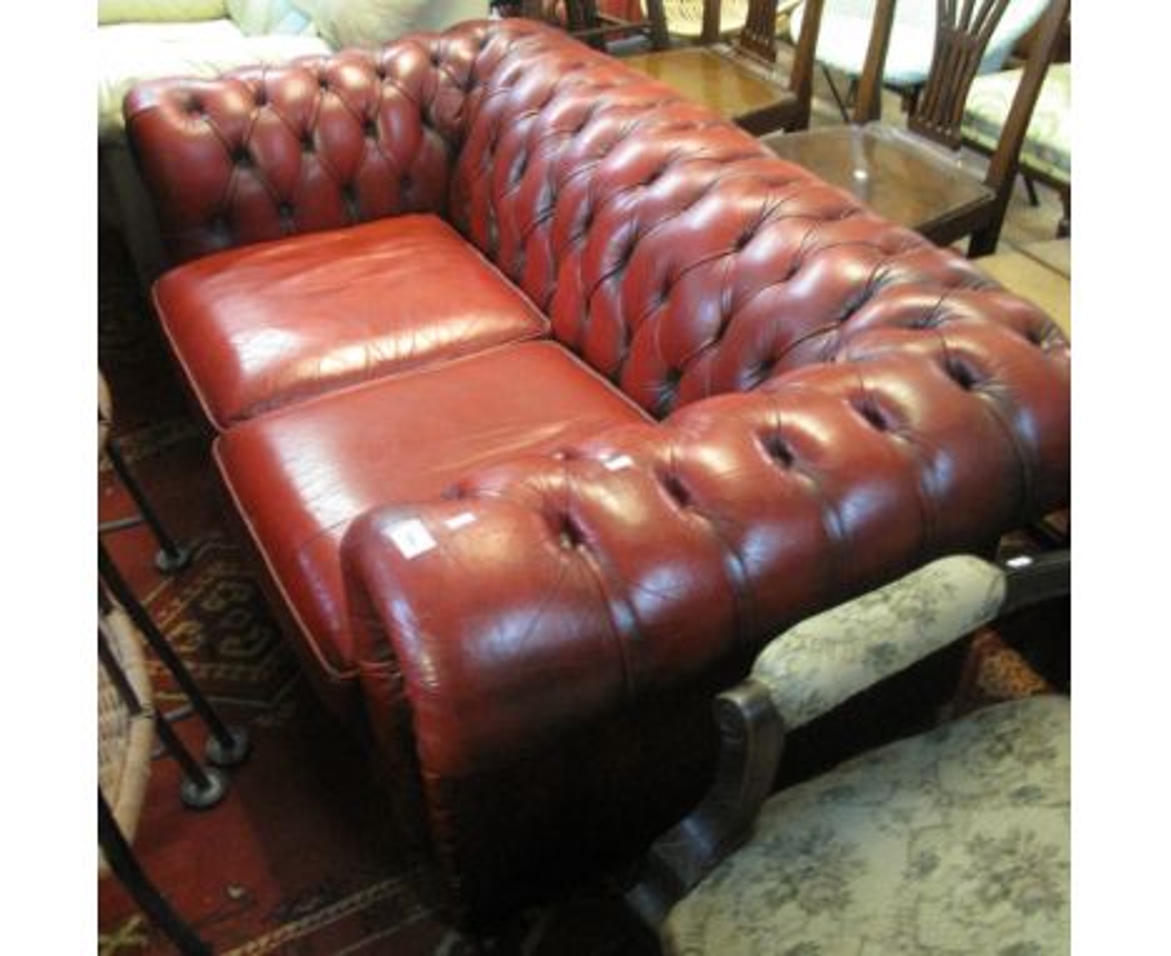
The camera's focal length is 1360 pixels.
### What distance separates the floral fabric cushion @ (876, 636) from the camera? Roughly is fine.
About 128 cm

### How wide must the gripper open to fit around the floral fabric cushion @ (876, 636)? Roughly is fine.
About 8 cm

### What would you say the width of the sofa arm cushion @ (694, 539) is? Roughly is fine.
About 23 cm

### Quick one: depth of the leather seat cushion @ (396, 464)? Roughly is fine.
About 180 cm

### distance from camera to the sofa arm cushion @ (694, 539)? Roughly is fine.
About 132 cm

